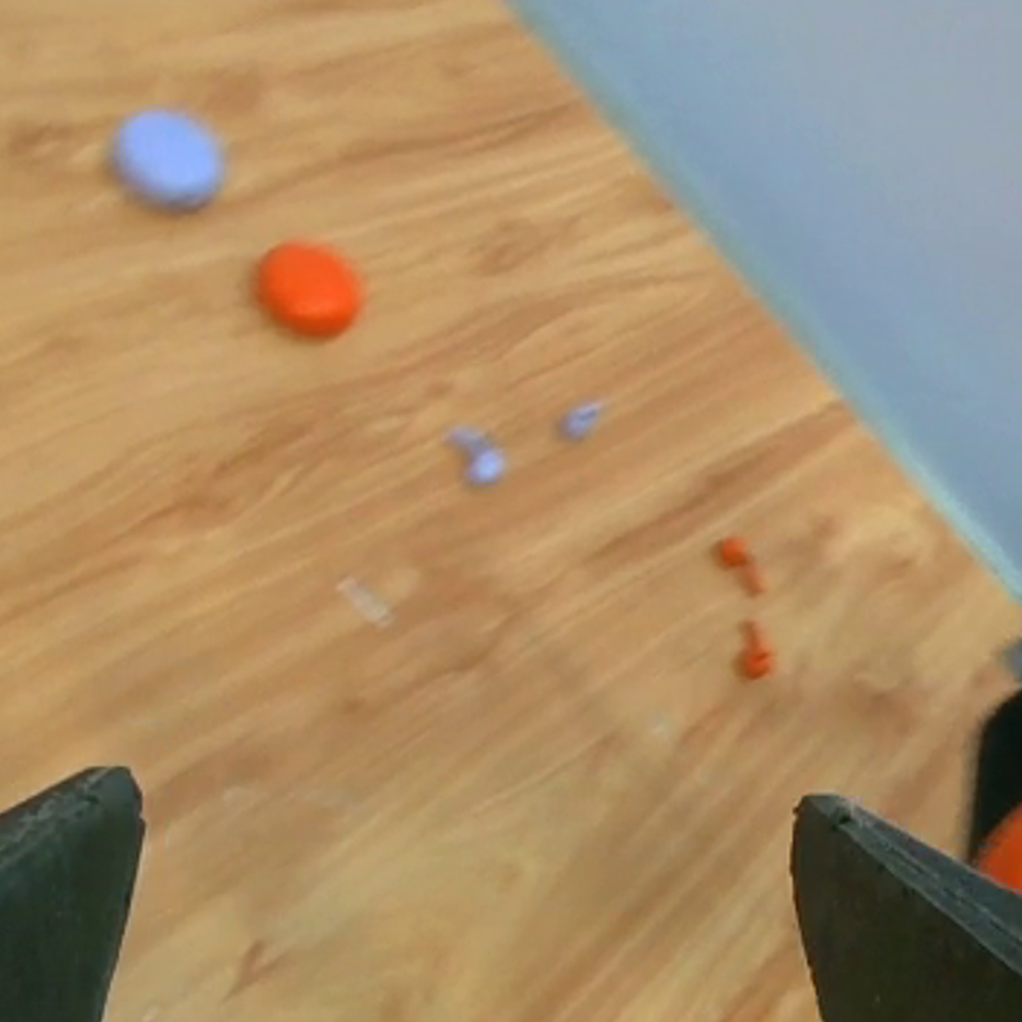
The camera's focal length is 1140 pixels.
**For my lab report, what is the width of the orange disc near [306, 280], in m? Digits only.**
0.047

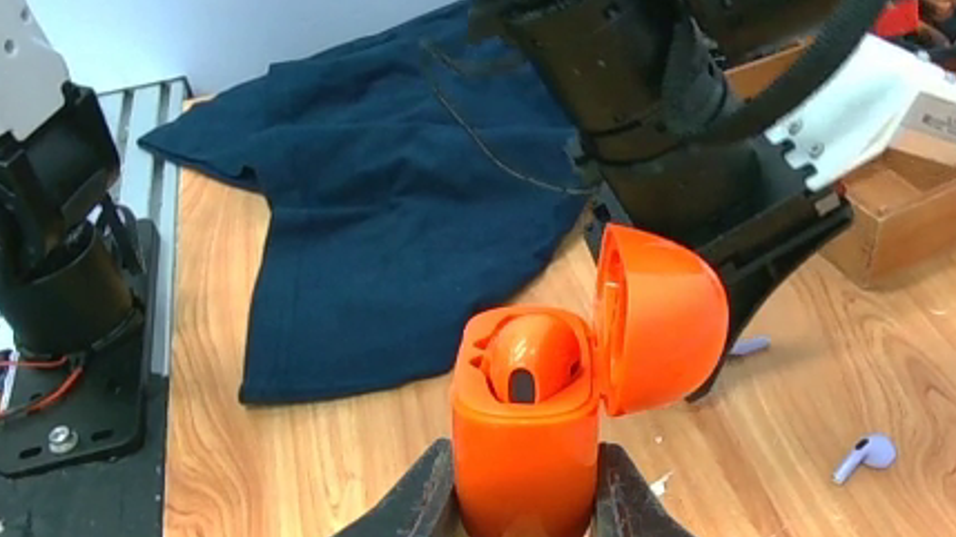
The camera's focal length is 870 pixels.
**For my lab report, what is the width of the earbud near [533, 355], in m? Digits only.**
0.013

